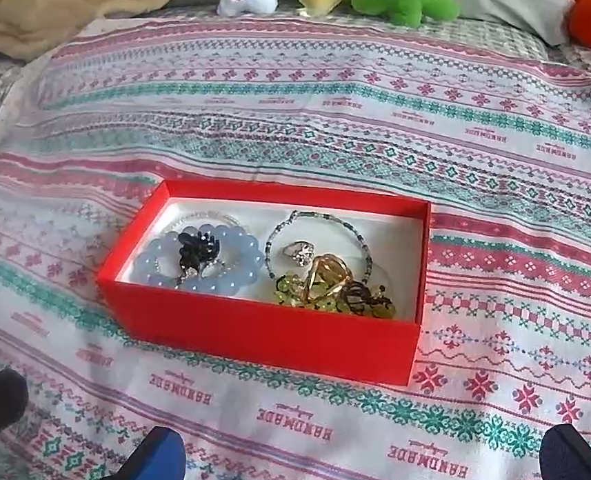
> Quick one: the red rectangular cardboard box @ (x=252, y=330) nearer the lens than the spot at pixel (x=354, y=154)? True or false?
true
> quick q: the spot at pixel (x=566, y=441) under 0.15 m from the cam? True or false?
true
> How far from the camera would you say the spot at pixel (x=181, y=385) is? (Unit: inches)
The camera is 8.8 in from the spot at pixel (x=181, y=385).
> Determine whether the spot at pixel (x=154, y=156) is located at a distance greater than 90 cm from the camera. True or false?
false
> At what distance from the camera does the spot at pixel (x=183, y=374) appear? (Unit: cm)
It's roughly 22.6 cm from the lens.
